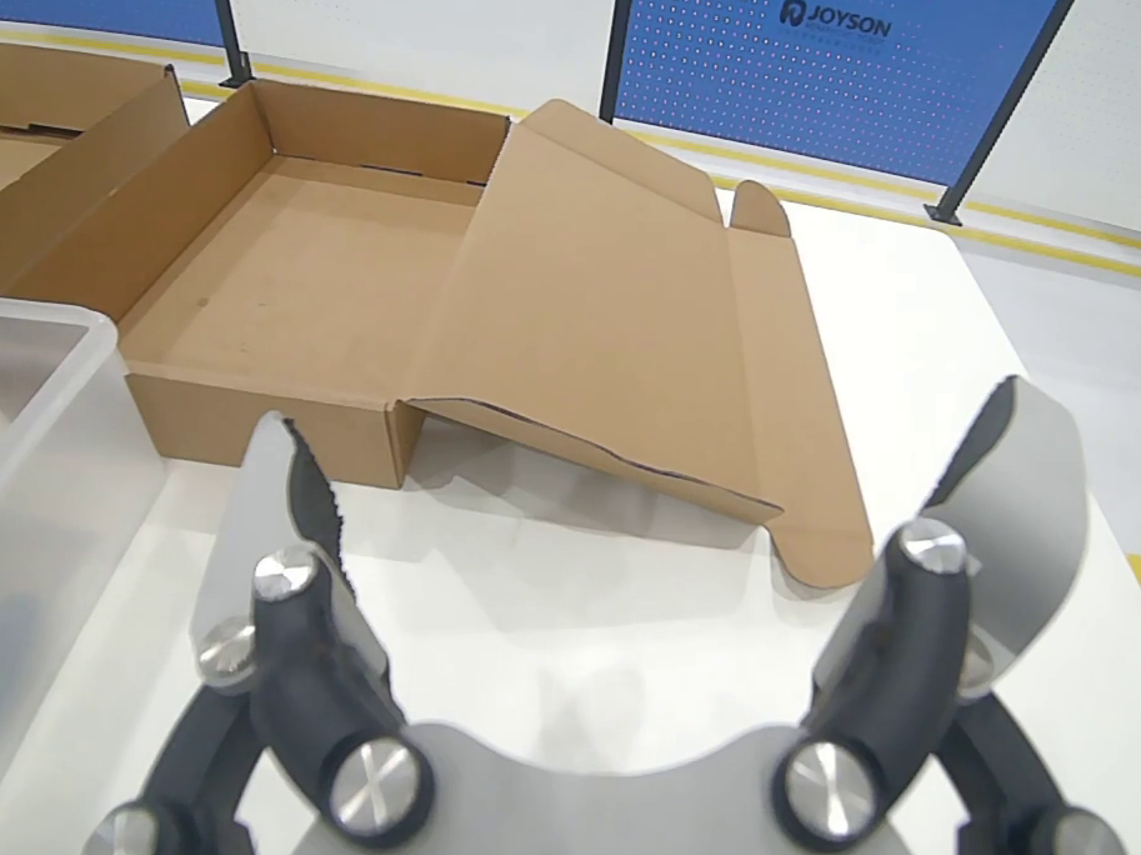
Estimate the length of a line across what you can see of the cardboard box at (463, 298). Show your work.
Physical size ~ 48.0 cm
Endpoints: (81, 221), (826, 371)
Size in pixels = sqrt((826 - 81)**2 + (371 - 221)**2) = 760 px
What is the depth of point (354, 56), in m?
2.304
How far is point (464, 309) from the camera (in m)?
0.322
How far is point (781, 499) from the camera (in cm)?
34.4
